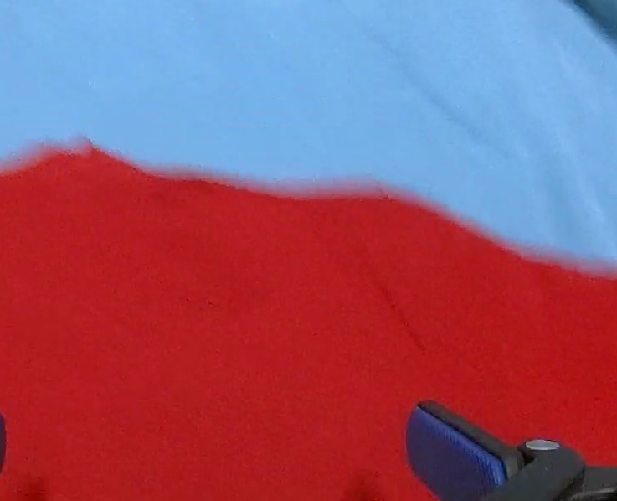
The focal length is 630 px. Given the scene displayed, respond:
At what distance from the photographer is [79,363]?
0.201m

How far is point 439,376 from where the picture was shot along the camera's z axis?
0.225m

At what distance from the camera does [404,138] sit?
337mm

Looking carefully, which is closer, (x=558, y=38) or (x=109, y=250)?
(x=109, y=250)

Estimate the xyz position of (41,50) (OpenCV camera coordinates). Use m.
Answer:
(-0.155, -0.121, 0.337)

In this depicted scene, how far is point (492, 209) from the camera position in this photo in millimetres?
311

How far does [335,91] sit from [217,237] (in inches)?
5.65

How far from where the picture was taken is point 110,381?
19.8 centimetres

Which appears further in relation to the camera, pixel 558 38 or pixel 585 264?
pixel 558 38

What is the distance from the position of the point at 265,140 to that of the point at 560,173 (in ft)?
0.568

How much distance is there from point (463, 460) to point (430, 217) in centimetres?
18.1

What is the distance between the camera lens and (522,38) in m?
0.468

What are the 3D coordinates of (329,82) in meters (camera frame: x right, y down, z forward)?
(0.014, -0.098, 0.362)

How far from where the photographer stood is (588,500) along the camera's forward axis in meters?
0.092

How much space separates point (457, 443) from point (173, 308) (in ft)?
0.433

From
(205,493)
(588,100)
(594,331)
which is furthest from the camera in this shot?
(588,100)

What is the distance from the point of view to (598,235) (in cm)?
31.5

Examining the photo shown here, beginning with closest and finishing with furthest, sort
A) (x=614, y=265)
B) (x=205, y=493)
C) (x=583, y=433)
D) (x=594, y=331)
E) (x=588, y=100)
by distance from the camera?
(x=205, y=493)
(x=583, y=433)
(x=594, y=331)
(x=614, y=265)
(x=588, y=100)

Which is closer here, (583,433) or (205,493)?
(205,493)

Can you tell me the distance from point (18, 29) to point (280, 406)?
0.297 metres

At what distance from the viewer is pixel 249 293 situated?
9.26 inches

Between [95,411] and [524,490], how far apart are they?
146 millimetres

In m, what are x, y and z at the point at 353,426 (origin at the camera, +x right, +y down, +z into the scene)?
(0.016, 0.058, 0.203)
